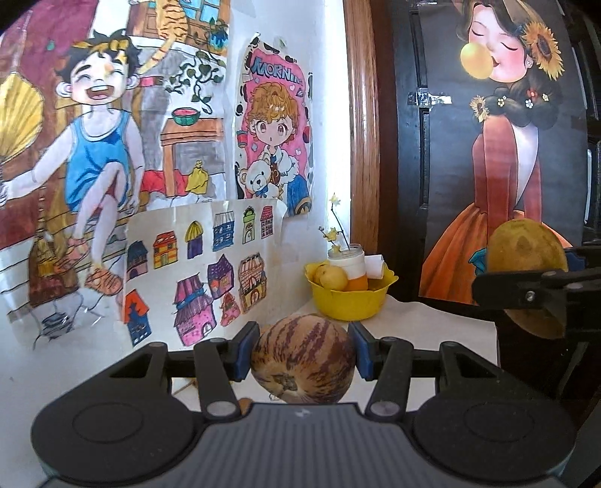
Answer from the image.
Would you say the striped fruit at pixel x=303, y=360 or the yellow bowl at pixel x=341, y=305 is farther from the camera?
The yellow bowl

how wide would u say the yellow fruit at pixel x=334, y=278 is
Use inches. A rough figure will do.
2 inches

